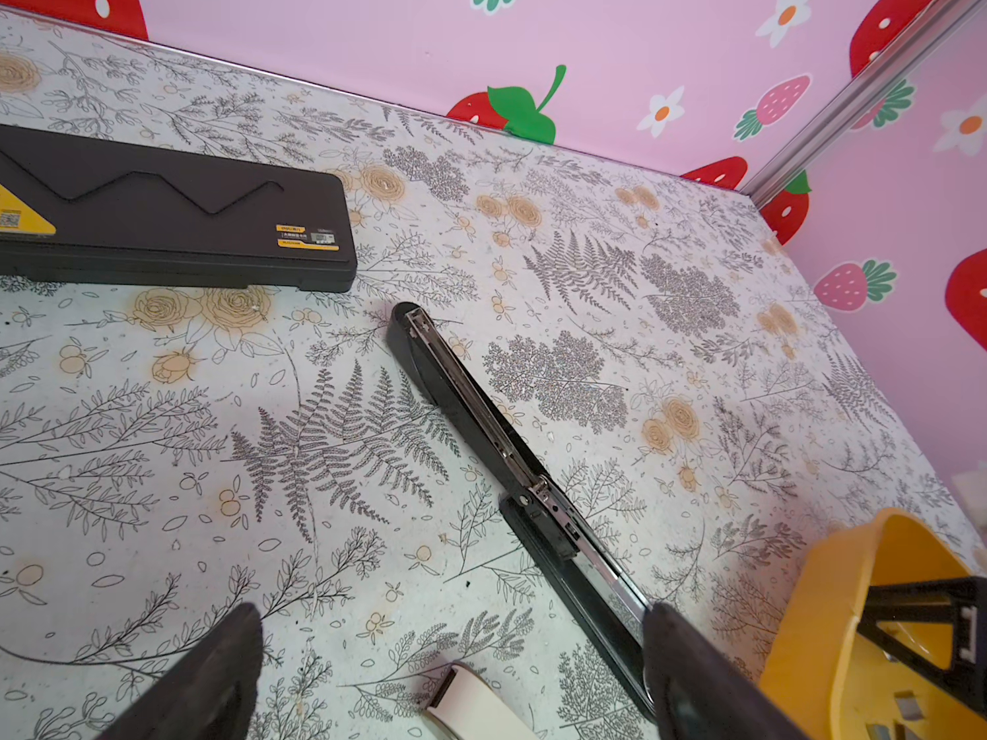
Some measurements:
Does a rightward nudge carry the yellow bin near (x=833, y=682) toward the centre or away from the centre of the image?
away from the centre
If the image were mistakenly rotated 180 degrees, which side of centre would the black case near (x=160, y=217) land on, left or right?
right
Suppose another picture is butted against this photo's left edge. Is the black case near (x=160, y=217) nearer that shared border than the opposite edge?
yes
